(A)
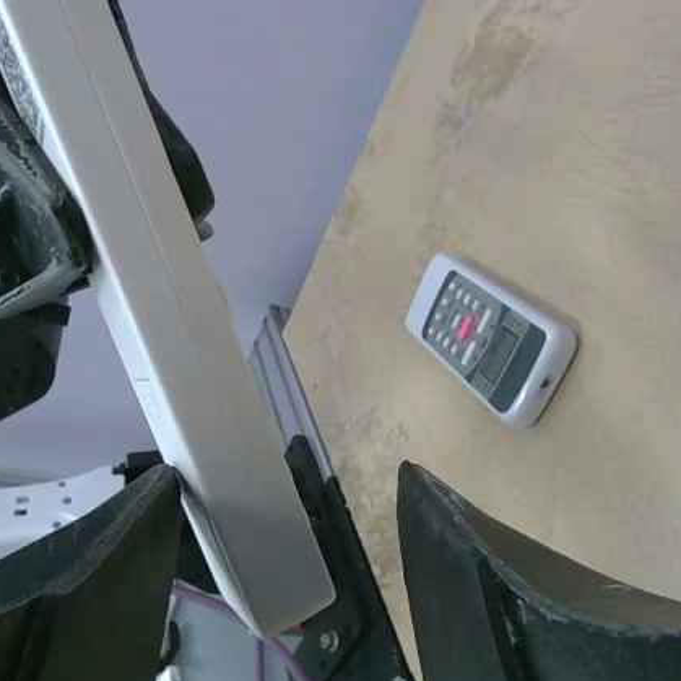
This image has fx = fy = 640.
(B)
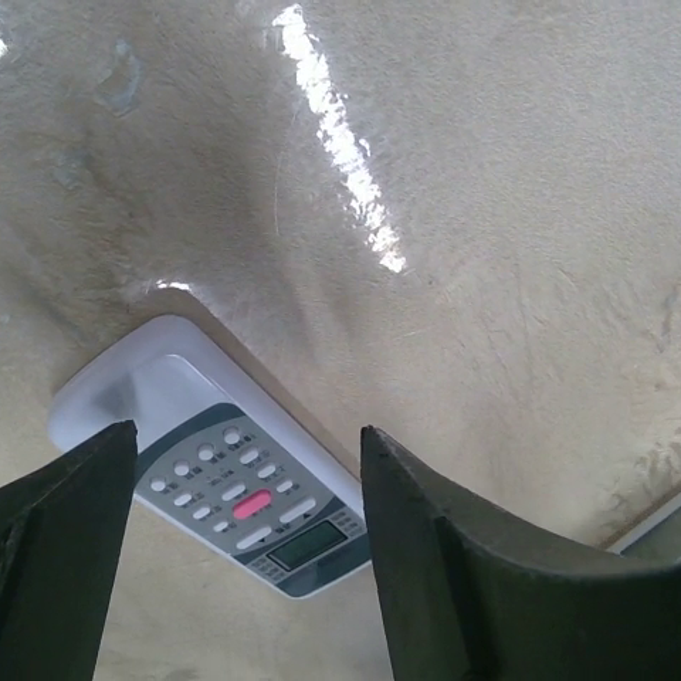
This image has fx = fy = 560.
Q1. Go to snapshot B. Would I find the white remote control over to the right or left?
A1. Left.

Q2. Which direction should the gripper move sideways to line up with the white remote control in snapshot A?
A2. Right.

